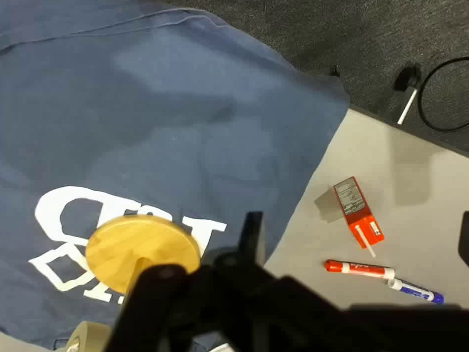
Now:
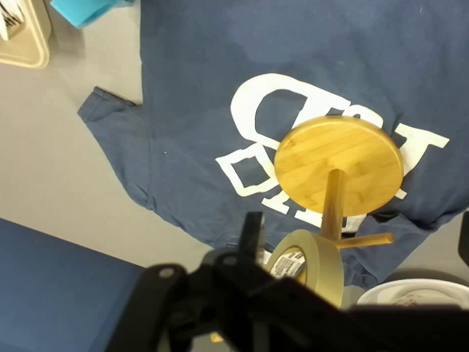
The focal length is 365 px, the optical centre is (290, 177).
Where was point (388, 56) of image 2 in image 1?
[161, 170]
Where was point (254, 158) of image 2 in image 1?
[66, 256]
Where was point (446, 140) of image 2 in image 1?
[225, 225]
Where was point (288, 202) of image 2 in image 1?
[109, 290]
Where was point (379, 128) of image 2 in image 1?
[170, 221]
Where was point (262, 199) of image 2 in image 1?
[83, 291]
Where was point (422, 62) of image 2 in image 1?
[187, 173]
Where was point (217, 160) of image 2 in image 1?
[30, 261]
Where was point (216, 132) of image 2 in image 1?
[24, 237]
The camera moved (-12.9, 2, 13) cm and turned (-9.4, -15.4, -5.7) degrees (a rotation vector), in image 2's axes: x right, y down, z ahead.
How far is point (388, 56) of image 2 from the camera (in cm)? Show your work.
Match in image 1: (161, 170)
Lens distortion: small
Without the rotation = (161, 170) rotated by (9.4, 15.4, 5.7) degrees = (267, 104)
Shift in x = 267 - 388 = -121 px
Pixels from centre = 267 - 290 = -23 px
Depth = (focal length · move right - pixels from centre · move ahead) / shift = (365 · (-12.9) - (-23) · 13) / (-121) = (-4708.5 - (-299)) / (-121) = -4409.5 / (-121) = 36.4 cm
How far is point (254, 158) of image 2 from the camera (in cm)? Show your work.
Match in image 1: (66, 256)
Lens distortion: small
Without the rotation = (66, 256) rotated by (9.4, 15.4, 5.7) degrees = (184, 174)
Shift in x = 184 - 254 = -70 px
Pixels from centre = 184 - 290 = -106 px
Depth = (focal length · move right - pixels from centre · move ahead) / shift = (365 · (-12.9) - (-106) · 13) / (-70) = (-4708.5 - (-1378)) / (-70) = -3330.5 / (-70) = 47.6 cm
